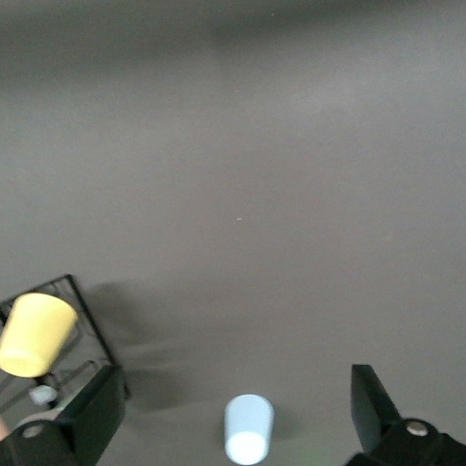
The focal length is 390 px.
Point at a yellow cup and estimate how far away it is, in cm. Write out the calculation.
Location: (42, 320)
Edges: (6, 322), (60, 349)
Span in the image = √((60 − 6)² + (349 − 322)²) = 60 px
True span ≈ 7.3 cm
Distance from the camera = focal length × true span / span in the image = 390 × 7.3 / 60 = 47.5 cm
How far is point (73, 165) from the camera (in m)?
0.56
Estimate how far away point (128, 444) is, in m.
0.67
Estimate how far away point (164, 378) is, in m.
0.64
